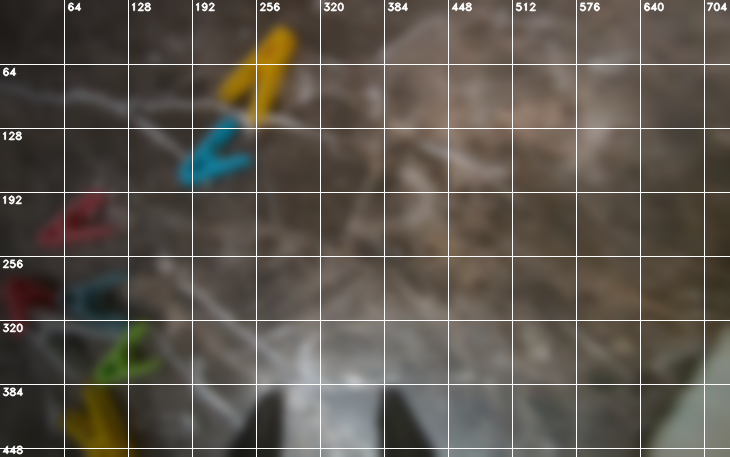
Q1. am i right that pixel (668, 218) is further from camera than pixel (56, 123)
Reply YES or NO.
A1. NO.

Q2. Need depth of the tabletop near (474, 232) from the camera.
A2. 186 millimeters.

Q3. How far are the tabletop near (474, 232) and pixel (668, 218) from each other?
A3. 86 millimeters.

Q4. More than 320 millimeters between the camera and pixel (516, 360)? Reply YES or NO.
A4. NO.

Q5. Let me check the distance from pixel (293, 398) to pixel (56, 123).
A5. 255 millimeters.

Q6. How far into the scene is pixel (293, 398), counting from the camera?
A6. 192 millimeters.

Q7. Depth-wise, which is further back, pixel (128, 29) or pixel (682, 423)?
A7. Pixel (128, 29).

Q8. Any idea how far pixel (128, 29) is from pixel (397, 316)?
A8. 264 millimeters.

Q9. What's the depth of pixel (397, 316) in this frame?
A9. 188 millimeters.

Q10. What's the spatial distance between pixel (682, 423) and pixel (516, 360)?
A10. 70 millimeters.

